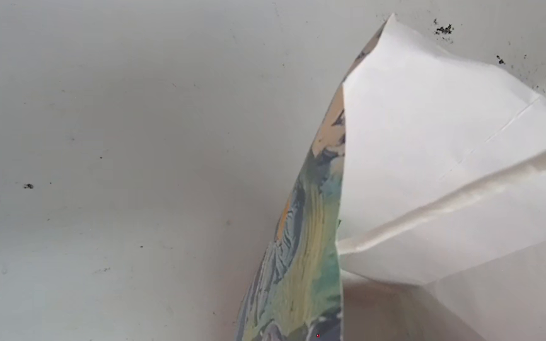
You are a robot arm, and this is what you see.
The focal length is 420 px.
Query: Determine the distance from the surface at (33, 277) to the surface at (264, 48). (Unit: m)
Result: Somewhere around 0.287m.
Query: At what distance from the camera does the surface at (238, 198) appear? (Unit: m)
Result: That's 0.388m.
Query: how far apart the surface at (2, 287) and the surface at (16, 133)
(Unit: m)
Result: Somewhere around 0.119m.
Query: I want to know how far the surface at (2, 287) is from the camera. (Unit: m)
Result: Around 0.329m.
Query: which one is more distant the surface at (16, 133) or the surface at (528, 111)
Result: The more distant is the surface at (16, 133).
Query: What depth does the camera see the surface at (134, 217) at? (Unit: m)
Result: Approximately 0.366m.
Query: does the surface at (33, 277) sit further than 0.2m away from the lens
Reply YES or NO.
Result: YES.
